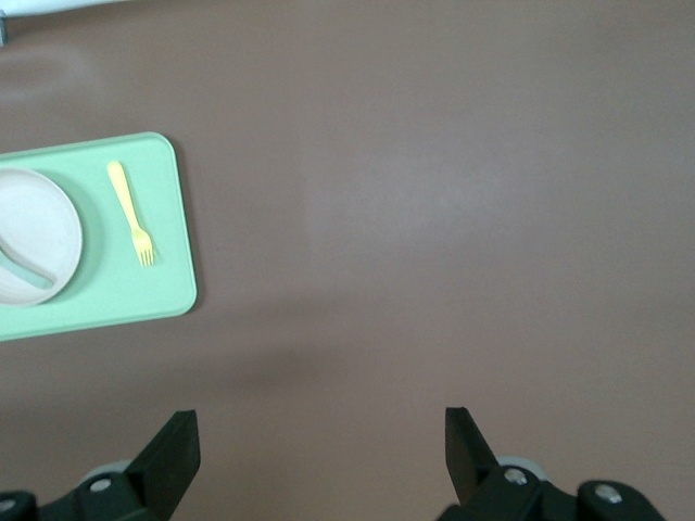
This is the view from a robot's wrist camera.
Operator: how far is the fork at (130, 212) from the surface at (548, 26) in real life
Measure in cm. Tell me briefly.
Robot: approx 65.5 cm
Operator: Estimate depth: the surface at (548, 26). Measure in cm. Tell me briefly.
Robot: Close to 58.8 cm.
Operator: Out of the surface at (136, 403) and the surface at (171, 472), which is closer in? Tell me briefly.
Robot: The surface at (171, 472) is nearer.
